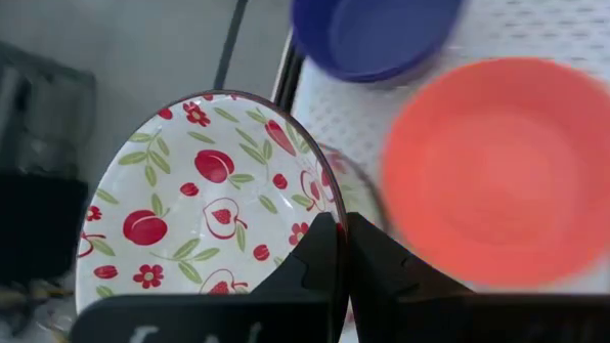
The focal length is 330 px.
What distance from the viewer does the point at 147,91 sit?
209.7cm

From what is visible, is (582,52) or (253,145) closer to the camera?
(253,145)

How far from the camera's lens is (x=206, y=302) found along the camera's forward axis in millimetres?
35

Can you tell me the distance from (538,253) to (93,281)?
0.221m

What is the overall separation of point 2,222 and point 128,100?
3.162ft

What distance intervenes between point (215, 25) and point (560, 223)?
6.702ft

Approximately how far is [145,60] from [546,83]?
239.5cm

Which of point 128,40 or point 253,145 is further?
point 128,40

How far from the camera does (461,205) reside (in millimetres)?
218

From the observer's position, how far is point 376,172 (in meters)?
0.252

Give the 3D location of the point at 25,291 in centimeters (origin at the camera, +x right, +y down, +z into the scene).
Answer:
(-156.8, 67.1, 186.6)

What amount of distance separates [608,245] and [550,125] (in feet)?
0.243

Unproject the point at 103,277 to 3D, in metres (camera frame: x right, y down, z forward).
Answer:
(-0.084, 0.045, 0.139)

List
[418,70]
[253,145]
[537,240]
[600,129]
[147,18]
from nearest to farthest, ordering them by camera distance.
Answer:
[253,145] → [600,129] → [537,240] → [418,70] → [147,18]

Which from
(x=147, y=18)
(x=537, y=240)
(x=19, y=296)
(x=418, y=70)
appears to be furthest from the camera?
(x=147, y=18)

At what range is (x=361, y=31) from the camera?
10.65 inches

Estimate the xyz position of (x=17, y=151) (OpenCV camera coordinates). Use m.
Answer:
(-1.961, -0.140, 2.280)

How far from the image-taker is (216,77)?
1836 mm

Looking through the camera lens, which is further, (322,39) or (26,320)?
(26,320)

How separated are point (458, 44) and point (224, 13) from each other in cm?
192.2

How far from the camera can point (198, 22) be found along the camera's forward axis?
198.3 centimetres

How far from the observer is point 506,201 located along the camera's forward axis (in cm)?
20.7

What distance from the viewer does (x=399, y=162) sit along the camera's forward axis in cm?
21.3
